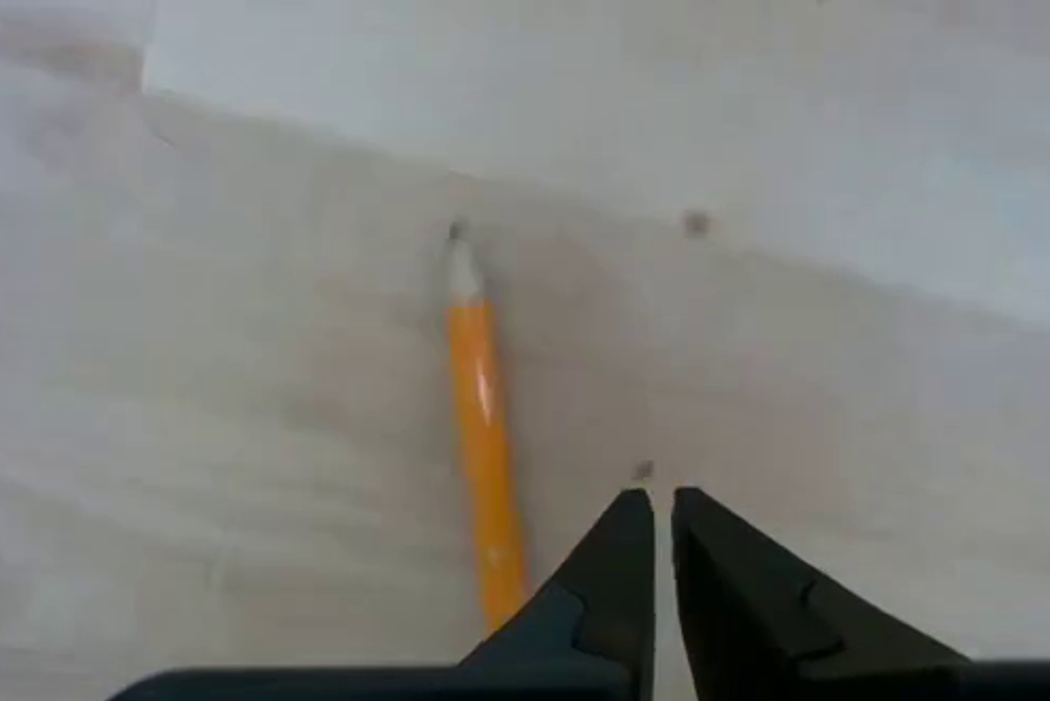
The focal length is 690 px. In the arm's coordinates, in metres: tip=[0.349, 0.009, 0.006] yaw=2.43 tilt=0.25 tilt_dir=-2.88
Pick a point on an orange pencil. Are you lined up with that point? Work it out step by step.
Orange pencil: at (480, 401)
Where the gripper would land: (635, 484)
Gap right in the picture ≈ -0.027 m
Gap up in the picture ≈ 0.016 m
Picture right, in the arm's axes = (cos(yaw), sin(yaw)) = (cos(2.43), sin(2.43)) = (-0.757, 0.653)
Picture up, in the arm's axes = (-sin(yaw), cos(yaw)) = (-0.653, -0.757)
Move = gap right × picture right + gap up × picture up = -0.027 × (-0.757, 0.653) + 0.016 × (-0.653, -0.757) = (0.010, -0.030) m
New position = tip + move = (0.349, 0.009) + (0.010, -0.030) = (0.359, -0.021) m
Length of the move = √(0.010² + (-0.030)²) = 0.032 m
Lined up (within 0.02 m)? 0.032 ≥ 0.02, so no
